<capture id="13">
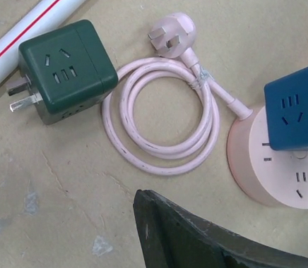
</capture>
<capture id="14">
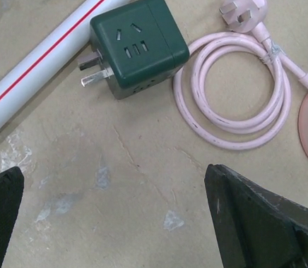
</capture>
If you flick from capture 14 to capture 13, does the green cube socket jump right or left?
left
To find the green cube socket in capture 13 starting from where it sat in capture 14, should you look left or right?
left
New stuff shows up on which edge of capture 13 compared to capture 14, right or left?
right
